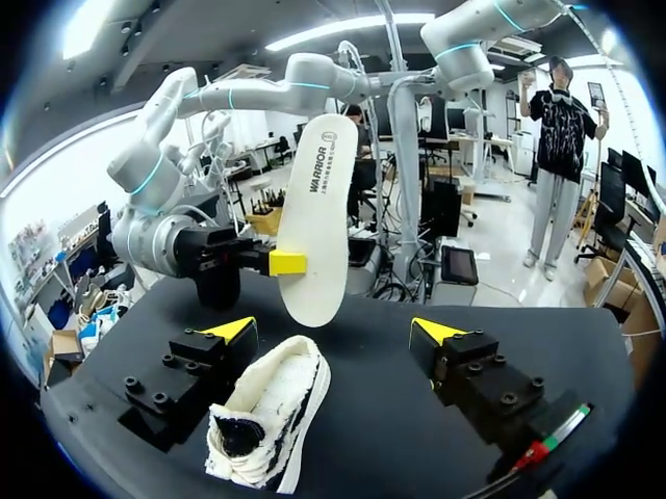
> Which of the two, the insole at (313, 222) or point (495, 217), is further from the camera?
point (495, 217)
> Who's closer to the camera, point (380, 242) or point (452, 123)?
point (380, 242)
> Range to point (477, 151) in feet? Round it.
9
> Find the distance between the insole at (313, 222) and point (495, 217). (in feet) Round it.
9
> camera to point (454, 348) longer than camera to point (162, 293)?
No.
> Please report the distance between the lens and point (452, 132). (in feet) Round it.
10
